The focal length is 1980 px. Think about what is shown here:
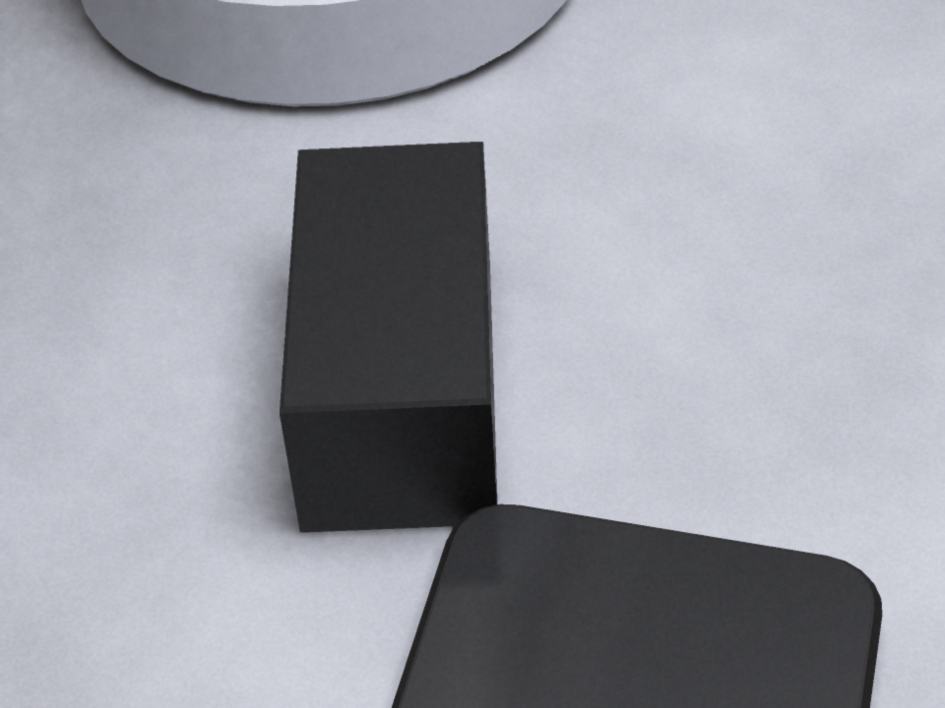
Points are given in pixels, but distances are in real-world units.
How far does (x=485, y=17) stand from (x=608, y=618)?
16.2cm

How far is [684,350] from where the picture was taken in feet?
1.290

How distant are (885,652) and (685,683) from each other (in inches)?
1.49

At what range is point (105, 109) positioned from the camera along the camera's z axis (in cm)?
45.5

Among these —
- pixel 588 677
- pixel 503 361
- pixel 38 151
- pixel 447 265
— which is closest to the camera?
pixel 588 677

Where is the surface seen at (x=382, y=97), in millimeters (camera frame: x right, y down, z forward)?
(-20, -58, 449)

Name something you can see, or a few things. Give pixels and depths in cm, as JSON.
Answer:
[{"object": "box", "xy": [389, 338], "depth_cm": 35.1}]

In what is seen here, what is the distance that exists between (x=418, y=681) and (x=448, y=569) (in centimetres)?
2.4

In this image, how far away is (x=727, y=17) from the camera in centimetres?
46.8

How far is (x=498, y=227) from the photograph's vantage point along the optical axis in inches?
16.56

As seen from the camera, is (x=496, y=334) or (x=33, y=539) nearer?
(x=33, y=539)

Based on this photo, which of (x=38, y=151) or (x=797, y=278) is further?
(x=38, y=151)

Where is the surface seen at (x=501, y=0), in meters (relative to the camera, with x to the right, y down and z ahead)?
(0.007, -0.080, 0.445)

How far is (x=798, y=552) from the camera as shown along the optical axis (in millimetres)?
347

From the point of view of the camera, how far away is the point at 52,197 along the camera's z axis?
0.434 metres

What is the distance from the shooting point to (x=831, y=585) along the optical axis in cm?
34.1

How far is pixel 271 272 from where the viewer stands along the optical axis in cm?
41.4

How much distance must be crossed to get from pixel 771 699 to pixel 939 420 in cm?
7.9
